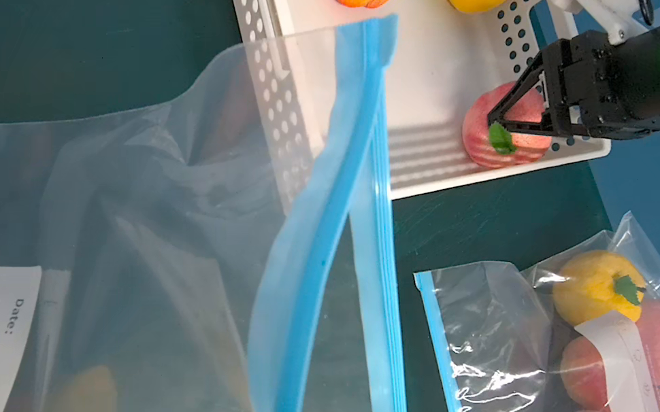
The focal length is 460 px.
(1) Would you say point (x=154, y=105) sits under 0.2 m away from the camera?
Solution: No
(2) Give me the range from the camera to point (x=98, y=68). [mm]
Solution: 291 mm
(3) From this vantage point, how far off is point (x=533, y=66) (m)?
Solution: 0.376 m
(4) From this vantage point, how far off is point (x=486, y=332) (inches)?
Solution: 15.9 in
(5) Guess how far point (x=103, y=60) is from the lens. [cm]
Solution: 29.3 cm
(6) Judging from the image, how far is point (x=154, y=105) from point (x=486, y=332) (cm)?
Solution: 31.7 cm
